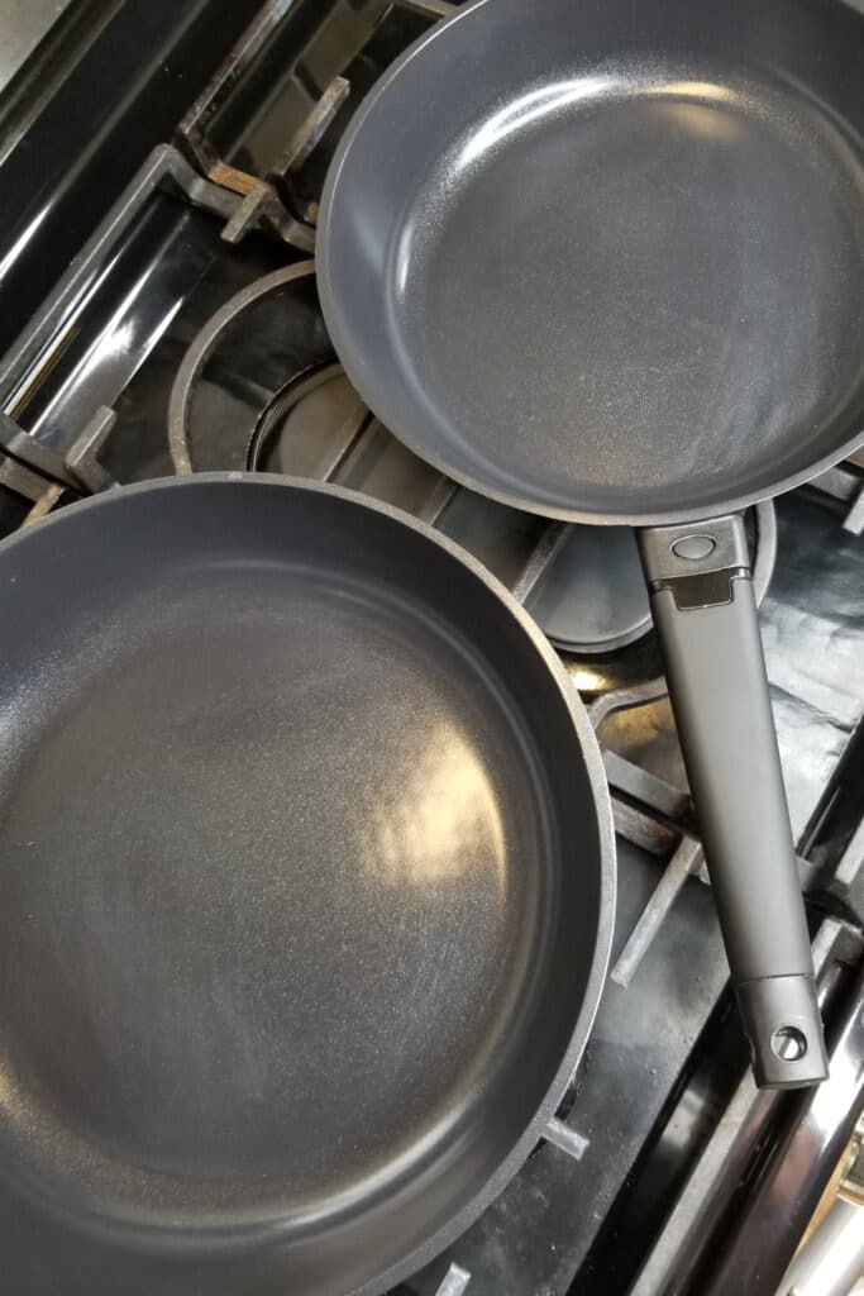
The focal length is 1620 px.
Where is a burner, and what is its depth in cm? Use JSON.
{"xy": [335, 438], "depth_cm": 55.9}
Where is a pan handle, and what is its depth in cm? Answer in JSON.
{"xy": [736, 787], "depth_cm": 48.1}
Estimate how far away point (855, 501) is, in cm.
53.2
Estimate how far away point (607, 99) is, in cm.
60.3
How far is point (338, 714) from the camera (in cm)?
54.8
